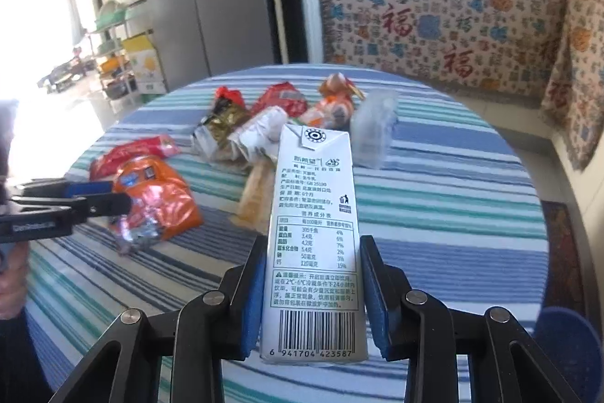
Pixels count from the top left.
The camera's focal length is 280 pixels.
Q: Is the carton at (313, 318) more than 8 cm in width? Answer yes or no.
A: No
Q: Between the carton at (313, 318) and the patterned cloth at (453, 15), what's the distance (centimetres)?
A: 99.1 cm
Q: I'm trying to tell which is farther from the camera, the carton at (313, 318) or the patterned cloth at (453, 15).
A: The patterned cloth
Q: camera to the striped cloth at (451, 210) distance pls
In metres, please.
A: 0.216 m
